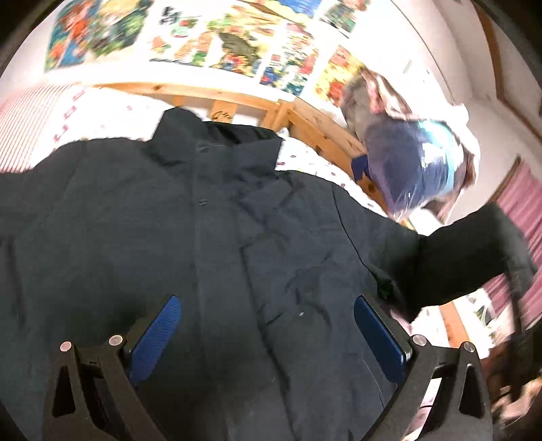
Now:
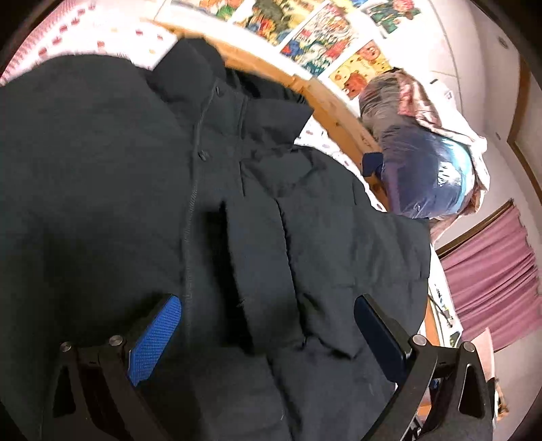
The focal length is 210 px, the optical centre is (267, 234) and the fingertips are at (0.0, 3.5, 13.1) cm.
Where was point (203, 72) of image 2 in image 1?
[186, 137]
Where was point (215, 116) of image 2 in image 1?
[205, 169]
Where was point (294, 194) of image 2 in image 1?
[278, 216]
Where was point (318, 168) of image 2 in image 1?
[297, 188]
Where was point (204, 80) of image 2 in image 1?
[188, 143]
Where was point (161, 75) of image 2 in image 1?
[158, 143]
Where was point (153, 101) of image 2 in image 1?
[153, 168]
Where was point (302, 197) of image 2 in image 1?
[286, 217]
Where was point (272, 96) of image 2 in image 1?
[247, 140]
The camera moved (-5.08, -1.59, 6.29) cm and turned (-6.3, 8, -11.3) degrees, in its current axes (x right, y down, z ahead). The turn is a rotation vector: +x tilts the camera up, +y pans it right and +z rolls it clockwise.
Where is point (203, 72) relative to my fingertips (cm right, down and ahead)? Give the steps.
In image 1: (186, 137)
Lens distortion: too large to triangulate
Estimated depth ≈ 17.2 cm
Right of the camera ≈ -7.1 cm
Down from the camera ≈ -18.0 cm
From the fingertips = (right, down, depth) − fingertips = (-7.1, -18.0, 17.2) − (0.0, 3.5, 13.1) = (-7.1, -21.5, 4.1) cm
Between the fingers? no
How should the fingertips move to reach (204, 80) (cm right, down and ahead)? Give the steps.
In image 1: (188, 143)
Lens distortion: too large to triangulate
Estimated depth ≈ 17.9 cm
Right of the camera ≈ -7.1 cm
Down from the camera ≈ -17.1 cm
From the fingertips = (right, down, depth) − fingertips = (-7.1, -17.1, 17.9) − (0.0, 3.5, 13.1) = (-7.1, -20.6, 4.8) cm
Between the fingers? no
